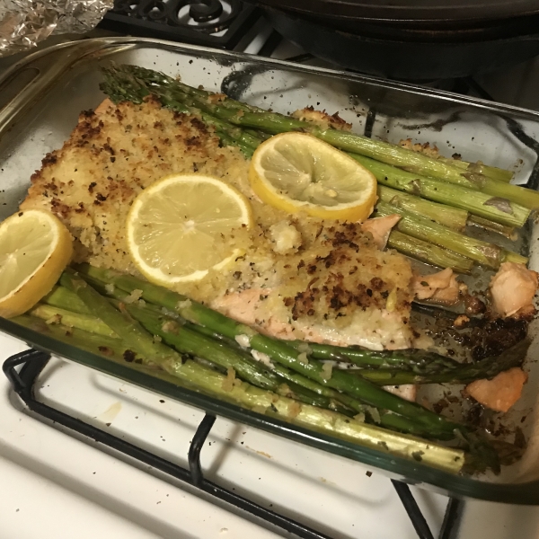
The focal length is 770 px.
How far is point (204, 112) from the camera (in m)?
0.41
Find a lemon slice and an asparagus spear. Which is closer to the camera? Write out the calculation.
Lemon slice: at (312, 179), depth ≈ 37.8 cm
Asparagus spear: at (260, 401), depth ≈ 32.2 cm
Comparison: 32.2 < 37.8
Closer: asparagus spear
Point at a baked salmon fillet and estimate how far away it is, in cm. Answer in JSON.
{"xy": [274, 248], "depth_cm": 35.8}
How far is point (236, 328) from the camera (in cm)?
33.5
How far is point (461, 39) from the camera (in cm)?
34.9
